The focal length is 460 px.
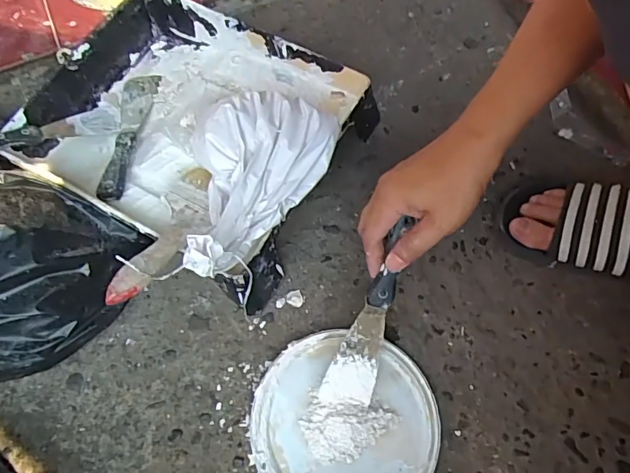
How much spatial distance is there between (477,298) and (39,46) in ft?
2.21

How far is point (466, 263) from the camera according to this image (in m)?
0.53

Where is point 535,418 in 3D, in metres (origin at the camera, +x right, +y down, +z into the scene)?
(0.219, 0.181, 0.462)

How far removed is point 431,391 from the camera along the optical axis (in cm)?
46.8

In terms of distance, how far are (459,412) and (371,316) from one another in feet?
0.46

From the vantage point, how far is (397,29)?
67.7cm

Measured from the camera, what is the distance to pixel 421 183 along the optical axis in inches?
14.52

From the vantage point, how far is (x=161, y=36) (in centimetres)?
67.3

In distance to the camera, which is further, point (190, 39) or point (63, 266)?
point (190, 39)

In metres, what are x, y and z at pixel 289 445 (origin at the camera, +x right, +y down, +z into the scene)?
(-0.025, 0.204, 0.454)

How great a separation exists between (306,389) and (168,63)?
1.573ft

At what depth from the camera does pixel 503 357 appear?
1.593 feet

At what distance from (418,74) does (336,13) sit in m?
0.17

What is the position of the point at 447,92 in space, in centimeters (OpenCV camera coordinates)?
(17.8, -19.3, 62.5)

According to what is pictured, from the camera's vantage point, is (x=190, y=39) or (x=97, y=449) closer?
(x=97, y=449)

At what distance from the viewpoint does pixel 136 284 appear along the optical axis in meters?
0.41

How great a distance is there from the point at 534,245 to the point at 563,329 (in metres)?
0.09

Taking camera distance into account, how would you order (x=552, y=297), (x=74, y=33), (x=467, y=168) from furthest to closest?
1. (x=74, y=33)
2. (x=552, y=297)
3. (x=467, y=168)

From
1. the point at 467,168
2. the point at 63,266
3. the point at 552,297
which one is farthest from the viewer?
the point at 552,297

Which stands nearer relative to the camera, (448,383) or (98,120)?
(448,383)

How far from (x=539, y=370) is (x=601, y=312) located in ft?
0.32

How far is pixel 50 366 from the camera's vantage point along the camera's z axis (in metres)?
0.48

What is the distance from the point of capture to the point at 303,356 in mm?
481
